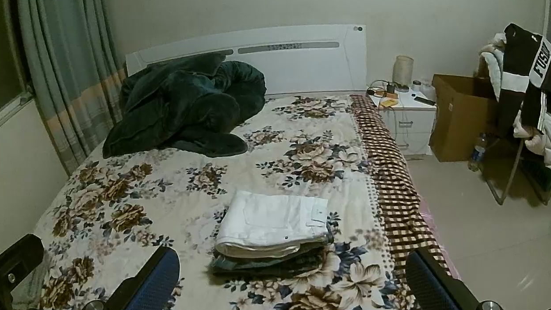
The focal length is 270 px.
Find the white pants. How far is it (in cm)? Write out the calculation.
Location: (273, 222)
Opposite edges: (221, 222), (330, 232)
Apparent size = √((330 − 221)² + (232 − 222)²) = 109 px
Physical size ≈ 28.6 cm
Distance = focal length × physical size ÷ apparent size = 270 × 28.6 ÷ 109 = 70.8 cm
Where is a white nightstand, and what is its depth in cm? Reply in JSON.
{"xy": [412, 123], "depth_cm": 170.2}
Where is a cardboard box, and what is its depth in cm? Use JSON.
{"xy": [457, 118], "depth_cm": 161.1}
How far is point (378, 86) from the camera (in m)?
1.82
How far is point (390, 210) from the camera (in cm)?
86.9
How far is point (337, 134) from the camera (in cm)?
131.6
